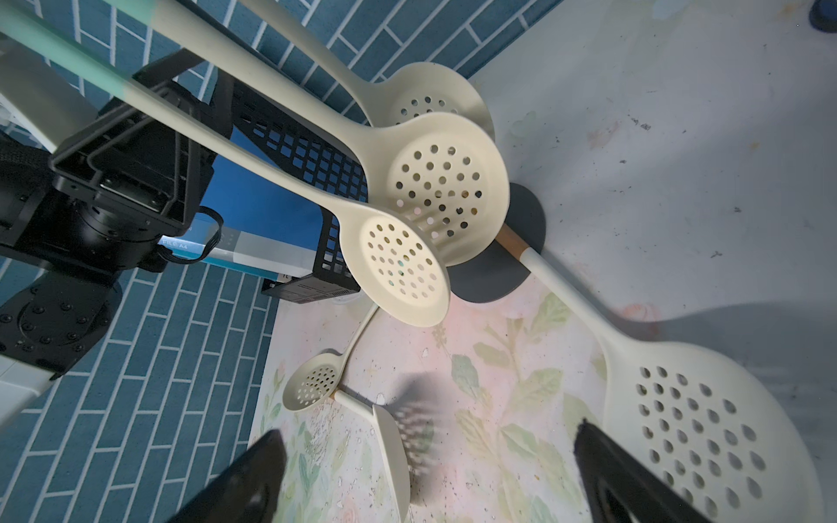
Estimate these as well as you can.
The handle at (152, 104) lies roughly 181 mm from the fingertips.
